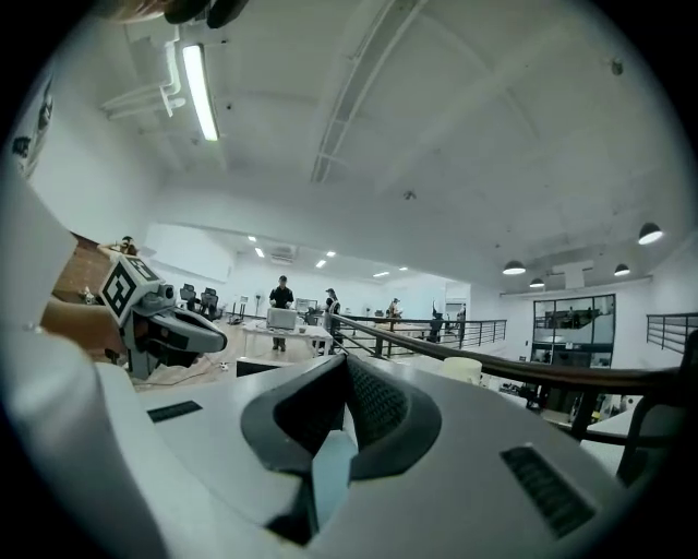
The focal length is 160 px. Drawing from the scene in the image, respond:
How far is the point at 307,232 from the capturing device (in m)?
2.84

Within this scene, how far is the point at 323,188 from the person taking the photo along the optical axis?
9.537 feet

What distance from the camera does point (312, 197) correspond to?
9.350 feet

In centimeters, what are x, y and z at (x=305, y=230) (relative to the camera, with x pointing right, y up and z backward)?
(-77.2, 80.6, -283.4)

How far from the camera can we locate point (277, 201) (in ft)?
8.77

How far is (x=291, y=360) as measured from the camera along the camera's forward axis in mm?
2855

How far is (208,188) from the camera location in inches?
88.51

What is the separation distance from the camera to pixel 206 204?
2.25m

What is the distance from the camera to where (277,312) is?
2.26 meters

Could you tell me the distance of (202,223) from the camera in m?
2.24
